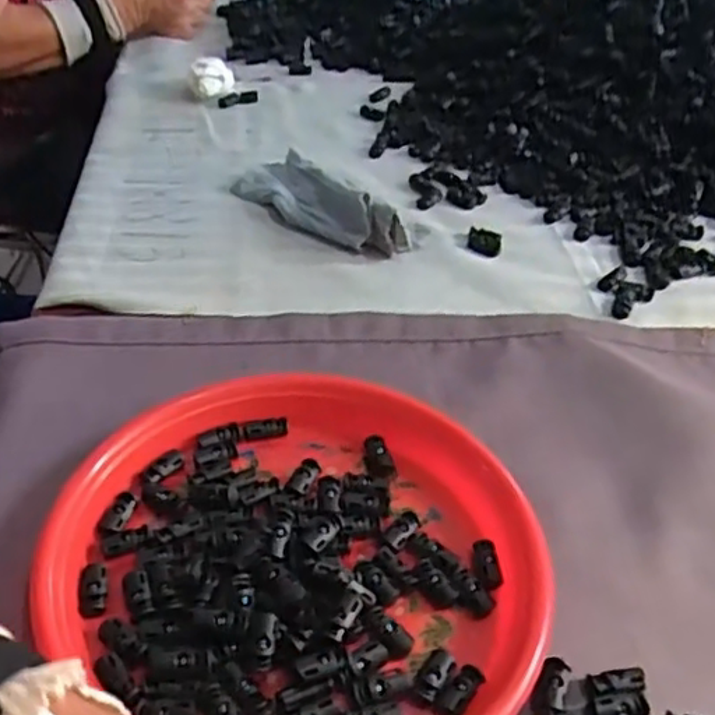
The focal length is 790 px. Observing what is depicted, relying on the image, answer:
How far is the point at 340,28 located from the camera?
3.383ft

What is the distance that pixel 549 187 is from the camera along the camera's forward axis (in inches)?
29.24

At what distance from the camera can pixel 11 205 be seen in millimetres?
1139

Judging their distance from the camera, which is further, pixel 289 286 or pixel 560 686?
pixel 289 286

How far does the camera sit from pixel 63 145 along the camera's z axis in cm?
107.8

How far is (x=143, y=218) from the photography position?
0.686m

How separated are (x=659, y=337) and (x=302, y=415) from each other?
0.281 meters

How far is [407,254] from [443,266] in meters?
0.031

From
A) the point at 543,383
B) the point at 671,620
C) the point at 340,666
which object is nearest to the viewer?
the point at 340,666

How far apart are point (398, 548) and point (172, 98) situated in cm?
62.8

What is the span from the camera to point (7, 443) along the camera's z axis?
1.600 ft

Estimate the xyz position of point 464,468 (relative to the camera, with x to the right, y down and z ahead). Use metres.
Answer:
(0.061, 0.064, 0.456)

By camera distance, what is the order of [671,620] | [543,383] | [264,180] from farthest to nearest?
[264,180] → [543,383] → [671,620]

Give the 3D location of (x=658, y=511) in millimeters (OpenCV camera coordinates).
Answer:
(173, 89, 459)

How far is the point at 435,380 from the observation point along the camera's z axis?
544 millimetres

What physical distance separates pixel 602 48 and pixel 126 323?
56.2 centimetres

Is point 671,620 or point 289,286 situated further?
point 289,286

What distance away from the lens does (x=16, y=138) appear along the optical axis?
1056mm

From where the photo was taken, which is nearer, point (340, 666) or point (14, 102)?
point (340, 666)

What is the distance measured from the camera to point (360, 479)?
462 mm

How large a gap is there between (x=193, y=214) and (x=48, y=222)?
576mm

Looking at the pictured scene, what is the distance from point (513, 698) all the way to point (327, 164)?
557 mm

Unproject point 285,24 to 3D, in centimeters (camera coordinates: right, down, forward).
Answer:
(-9.4, -42.5, 104.2)
